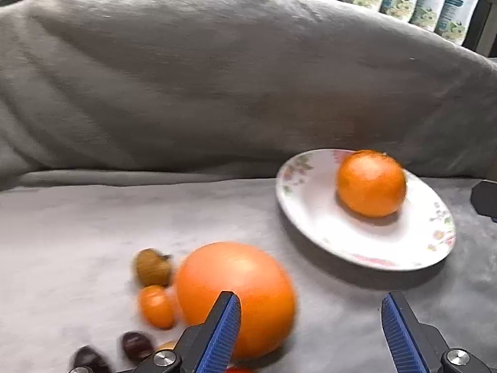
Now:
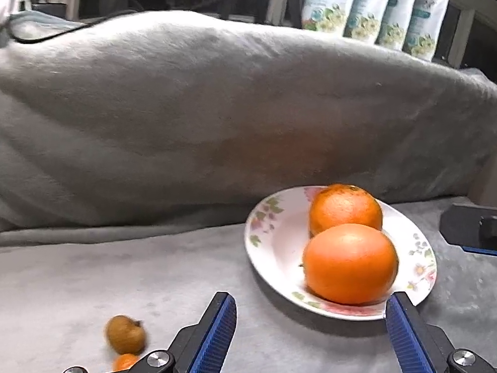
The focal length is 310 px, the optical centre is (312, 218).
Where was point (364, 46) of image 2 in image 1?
[400, 23]
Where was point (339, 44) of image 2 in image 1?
[378, 18]
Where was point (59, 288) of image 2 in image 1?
[86, 224]
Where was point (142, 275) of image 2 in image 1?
[171, 216]
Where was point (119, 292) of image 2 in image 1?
[148, 231]
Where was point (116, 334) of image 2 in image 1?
[144, 266]
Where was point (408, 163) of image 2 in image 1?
[433, 139]
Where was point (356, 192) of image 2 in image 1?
[384, 158]
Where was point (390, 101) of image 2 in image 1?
[420, 77]
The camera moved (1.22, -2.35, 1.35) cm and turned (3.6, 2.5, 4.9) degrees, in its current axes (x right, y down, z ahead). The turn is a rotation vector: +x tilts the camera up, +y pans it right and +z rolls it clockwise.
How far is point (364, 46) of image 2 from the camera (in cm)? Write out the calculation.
Same point in image 1: (400, 23)
Lens distortion: too large to triangulate
Depth by eye ≈ 27.5 cm
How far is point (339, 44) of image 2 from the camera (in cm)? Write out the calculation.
Same point in image 1: (378, 18)
Lens distortion: too large to triangulate
Depth by eye ≈ 25.9 cm
